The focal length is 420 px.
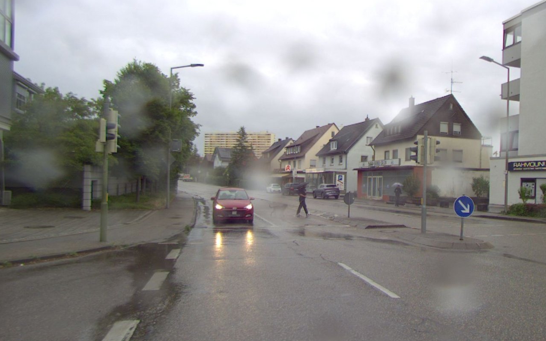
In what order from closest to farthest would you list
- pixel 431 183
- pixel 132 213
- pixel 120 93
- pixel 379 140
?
pixel 132 213, pixel 120 93, pixel 431 183, pixel 379 140

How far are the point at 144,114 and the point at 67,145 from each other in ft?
17.4

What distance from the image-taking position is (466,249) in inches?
375

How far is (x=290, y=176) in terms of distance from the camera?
7368cm

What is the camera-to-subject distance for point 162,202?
27.0m

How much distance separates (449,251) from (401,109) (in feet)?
139

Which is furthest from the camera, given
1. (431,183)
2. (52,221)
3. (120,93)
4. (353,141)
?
(353,141)

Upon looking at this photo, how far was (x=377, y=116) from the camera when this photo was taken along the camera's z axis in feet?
192

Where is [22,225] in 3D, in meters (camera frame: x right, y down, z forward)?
(-6.99, 1.50, 12.83)

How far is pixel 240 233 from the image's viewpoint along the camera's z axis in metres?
18.2

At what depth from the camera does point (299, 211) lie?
22795 millimetres

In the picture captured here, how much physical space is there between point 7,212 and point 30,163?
7.86m

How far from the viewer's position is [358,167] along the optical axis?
161 ft

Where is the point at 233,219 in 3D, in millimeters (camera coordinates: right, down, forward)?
(-1620, 2015, 18177)

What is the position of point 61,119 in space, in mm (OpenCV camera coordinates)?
(-9450, -2187, 20468)

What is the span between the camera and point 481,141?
42.2 metres

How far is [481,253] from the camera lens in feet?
29.7

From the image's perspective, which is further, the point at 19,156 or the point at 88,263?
the point at 19,156

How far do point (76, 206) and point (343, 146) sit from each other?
138 feet

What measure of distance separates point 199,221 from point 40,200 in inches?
323

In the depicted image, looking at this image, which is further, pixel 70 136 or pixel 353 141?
pixel 353 141

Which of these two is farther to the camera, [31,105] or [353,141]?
[353,141]

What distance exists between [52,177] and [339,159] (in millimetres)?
41539
